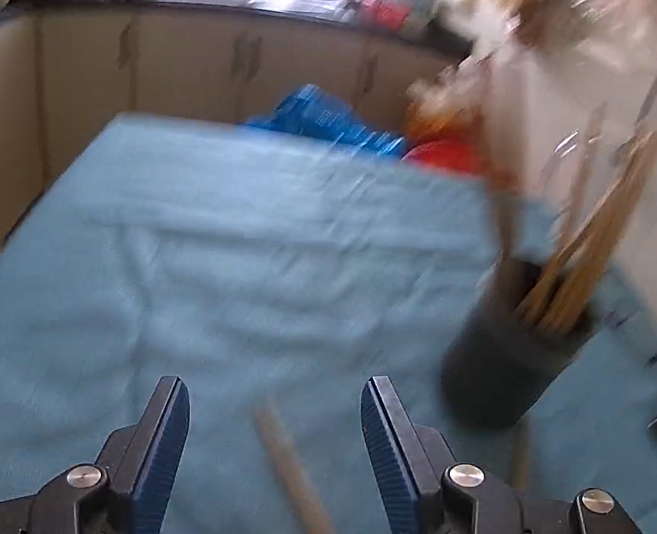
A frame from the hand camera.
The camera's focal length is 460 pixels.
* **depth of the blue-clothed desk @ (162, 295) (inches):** 12
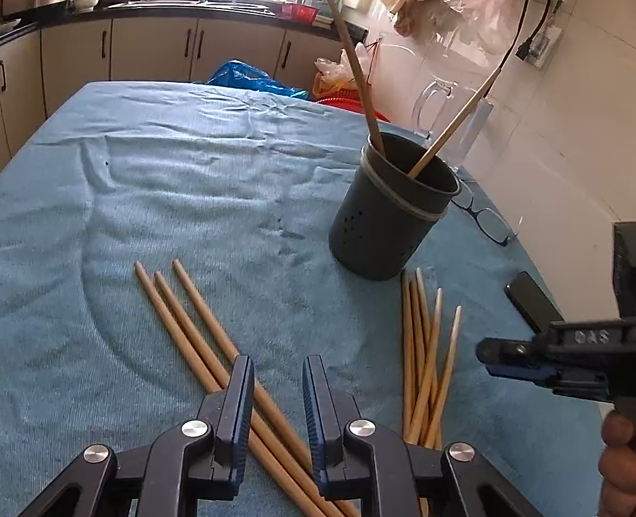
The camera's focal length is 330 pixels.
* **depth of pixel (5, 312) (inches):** 5
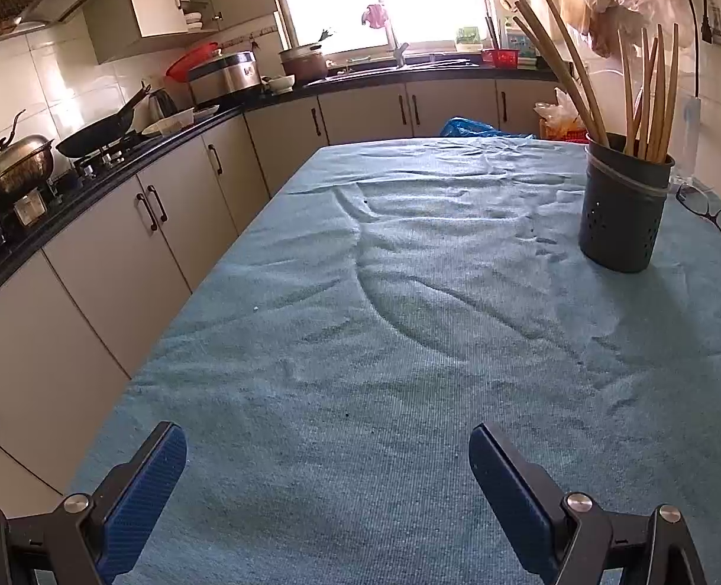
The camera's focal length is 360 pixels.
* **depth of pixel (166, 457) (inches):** 3
